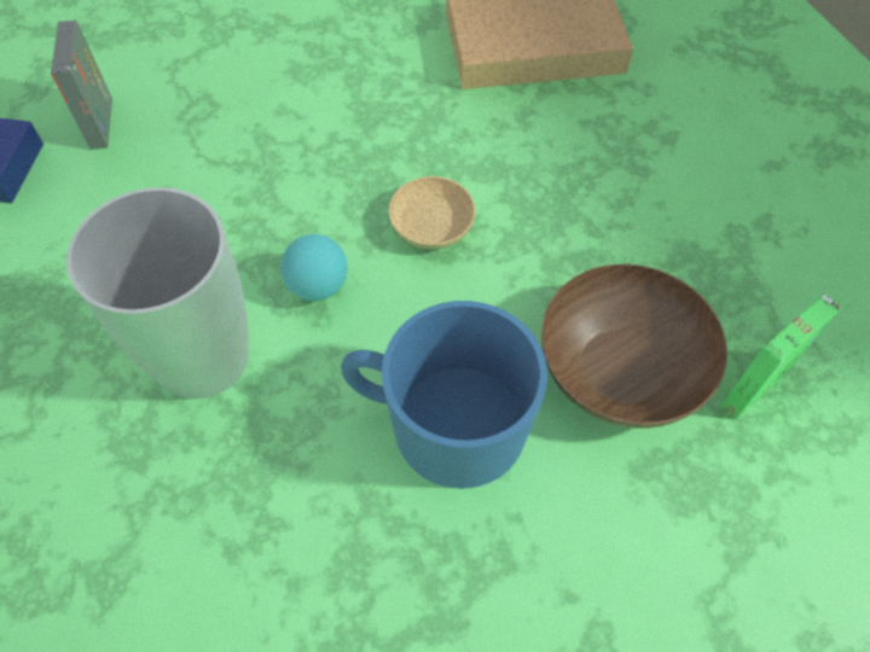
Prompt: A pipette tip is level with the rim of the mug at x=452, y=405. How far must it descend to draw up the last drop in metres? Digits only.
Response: 0.068

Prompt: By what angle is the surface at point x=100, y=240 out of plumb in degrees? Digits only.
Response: 1

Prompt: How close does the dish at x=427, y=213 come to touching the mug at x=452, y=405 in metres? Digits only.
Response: 0.082

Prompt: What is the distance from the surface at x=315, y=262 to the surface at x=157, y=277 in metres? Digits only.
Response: 0.094

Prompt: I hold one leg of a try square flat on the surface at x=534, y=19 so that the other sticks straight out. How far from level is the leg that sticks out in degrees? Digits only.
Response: 90

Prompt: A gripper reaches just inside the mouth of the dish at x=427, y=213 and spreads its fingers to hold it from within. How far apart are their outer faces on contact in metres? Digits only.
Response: 0.057

